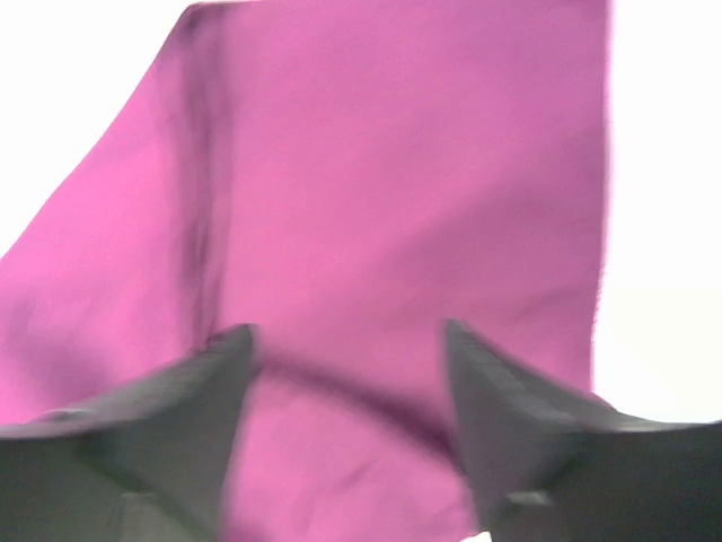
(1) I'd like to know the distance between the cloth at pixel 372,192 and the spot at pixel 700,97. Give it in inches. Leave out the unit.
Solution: 6.5
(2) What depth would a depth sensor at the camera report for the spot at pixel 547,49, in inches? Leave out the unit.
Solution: 8.6
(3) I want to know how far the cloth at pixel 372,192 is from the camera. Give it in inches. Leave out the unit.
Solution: 9.6
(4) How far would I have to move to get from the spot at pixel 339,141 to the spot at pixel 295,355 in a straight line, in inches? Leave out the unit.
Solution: 5.0
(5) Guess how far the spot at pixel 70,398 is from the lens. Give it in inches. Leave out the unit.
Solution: 12.0
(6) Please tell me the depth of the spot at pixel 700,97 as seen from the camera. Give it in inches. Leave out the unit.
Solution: 8.3
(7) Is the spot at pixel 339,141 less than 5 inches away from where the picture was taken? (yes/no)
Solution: no
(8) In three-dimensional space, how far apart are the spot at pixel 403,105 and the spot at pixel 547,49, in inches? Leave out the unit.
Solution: 3.0
